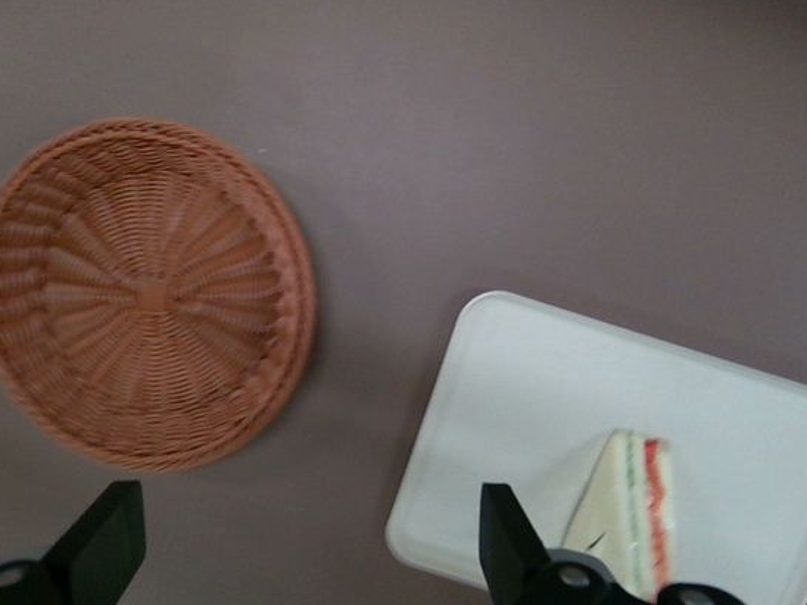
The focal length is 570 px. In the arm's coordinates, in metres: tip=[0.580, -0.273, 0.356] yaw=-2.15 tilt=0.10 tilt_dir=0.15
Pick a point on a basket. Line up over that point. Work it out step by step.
Basket: at (146, 287)
Spot straight below the gripper: (370, 330)
Offset right in the picture: about -0.199 m
Offset up in the picture: about 0.039 m
Picture right, in the arm's axes = (cos(yaw), sin(yaw)) = (cos(-2.15), sin(-2.15)) = (-0.547, -0.837)
Picture up, in the arm's axes = (-sin(yaw), cos(yaw)) = (0.837, -0.547)
Move = offset right * picture right + offset up * picture up = -0.199 * (-0.547, -0.837) + 0.039 * (0.837, -0.547) = (0.141, 0.145) m
Goal = tip + move = (0.580, -0.273) + (0.141, 0.145) = (0.721, -0.128) m
Distance to move = sqrt(0.141^2 + 0.145^2) = 0.202 m
Already lined up (within 0.02 m)? 0.202 >= 0.02, so no
